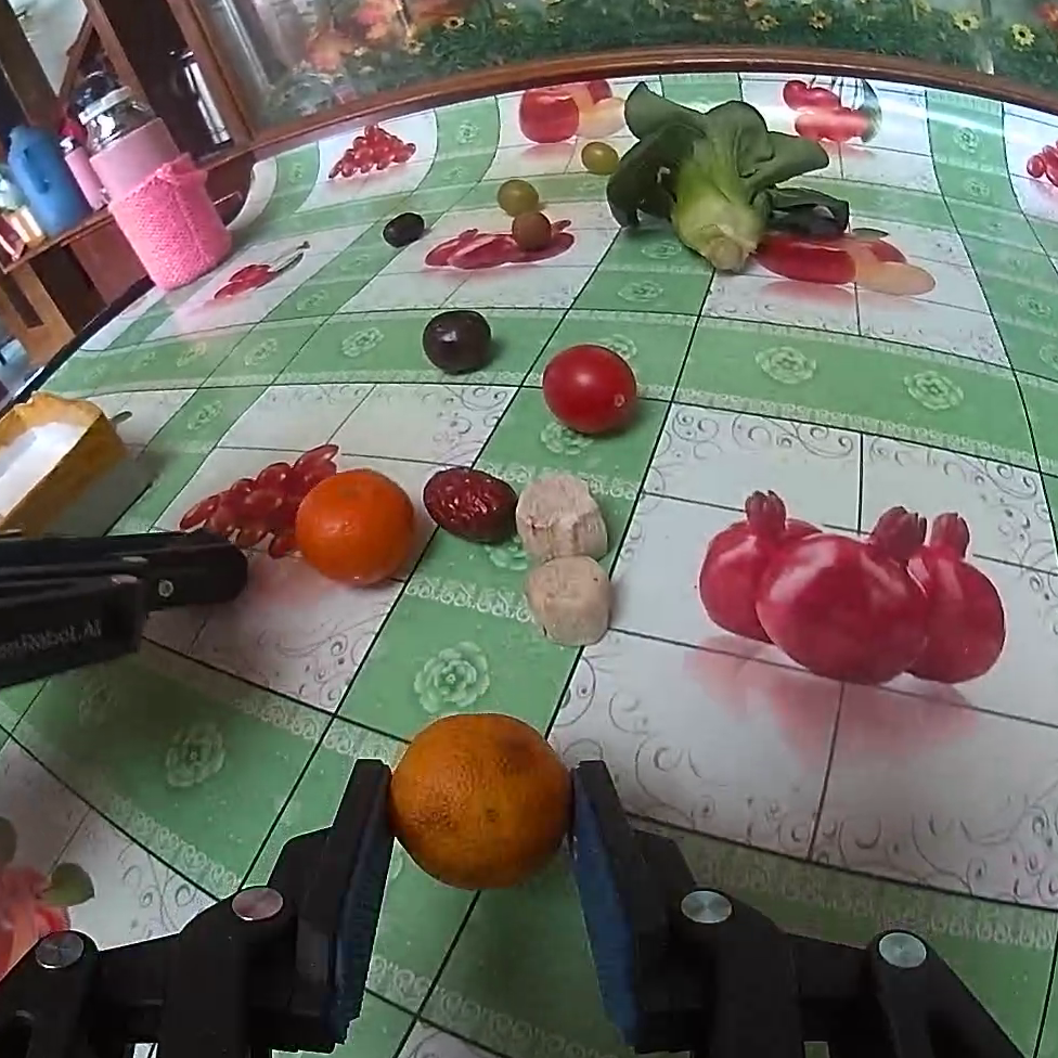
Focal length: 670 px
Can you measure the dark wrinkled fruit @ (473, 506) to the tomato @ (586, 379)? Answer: 5.6cm
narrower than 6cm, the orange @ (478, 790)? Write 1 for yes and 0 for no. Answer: 1
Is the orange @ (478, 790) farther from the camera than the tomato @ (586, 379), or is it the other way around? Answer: the tomato
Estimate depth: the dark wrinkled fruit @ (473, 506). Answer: 18.9cm
